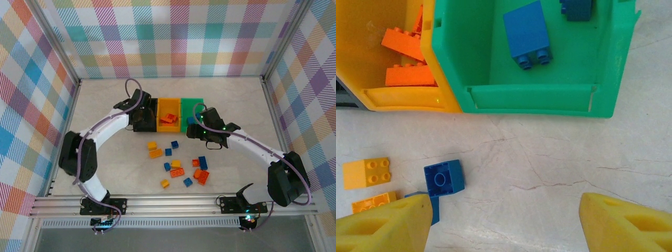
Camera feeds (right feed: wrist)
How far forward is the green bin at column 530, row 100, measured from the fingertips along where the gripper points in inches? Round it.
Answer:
3
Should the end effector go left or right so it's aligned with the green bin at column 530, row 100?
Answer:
right
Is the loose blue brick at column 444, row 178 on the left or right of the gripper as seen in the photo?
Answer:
left
